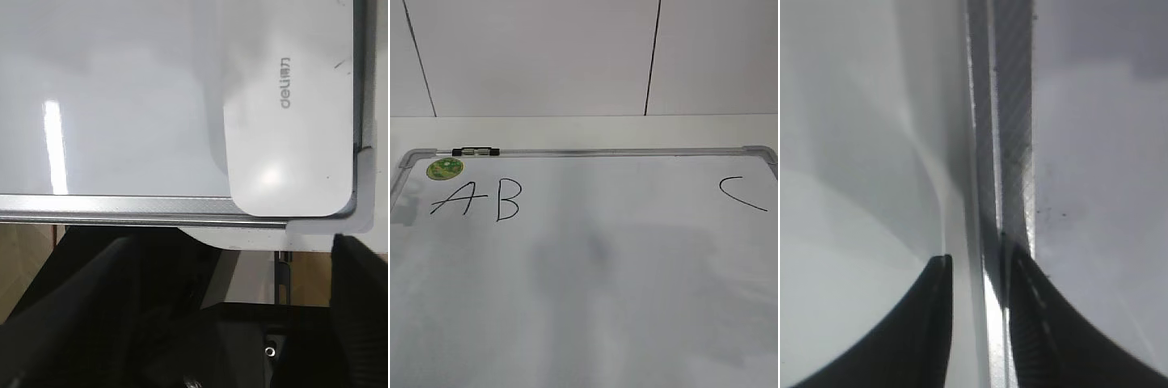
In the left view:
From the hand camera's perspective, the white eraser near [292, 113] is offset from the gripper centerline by 2.5 cm up.
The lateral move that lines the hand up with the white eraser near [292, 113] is 2.9 cm to the right.
